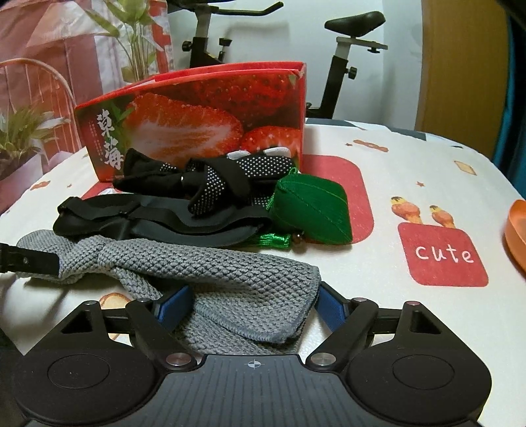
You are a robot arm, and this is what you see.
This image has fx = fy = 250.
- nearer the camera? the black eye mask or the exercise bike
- the black eye mask
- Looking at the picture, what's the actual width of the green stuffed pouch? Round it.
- roughly 6 cm
